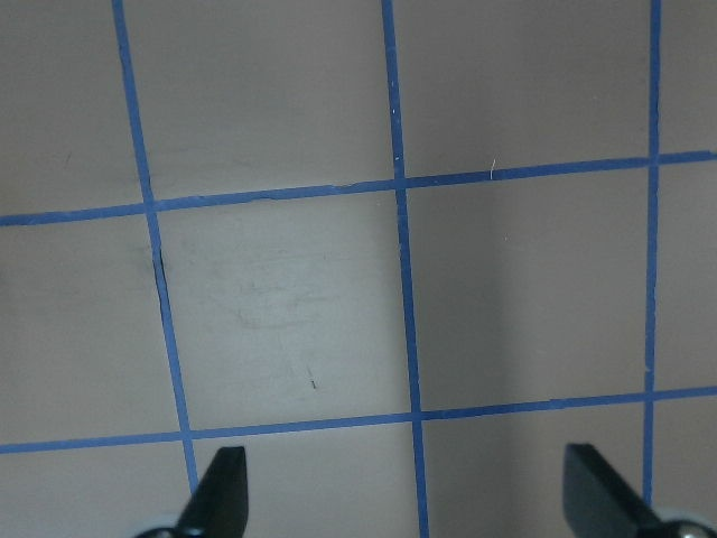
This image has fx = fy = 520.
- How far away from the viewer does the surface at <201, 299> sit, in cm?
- 51.3 cm
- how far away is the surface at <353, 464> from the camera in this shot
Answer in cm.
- 54.6 cm
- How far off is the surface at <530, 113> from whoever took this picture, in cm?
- 48.2 cm
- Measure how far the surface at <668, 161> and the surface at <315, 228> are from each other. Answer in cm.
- 34.1 cm
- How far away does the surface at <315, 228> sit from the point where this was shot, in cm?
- 50.1 cm
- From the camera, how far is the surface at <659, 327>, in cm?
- 52.0 cm
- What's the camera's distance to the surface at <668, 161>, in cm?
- 49.0 cm
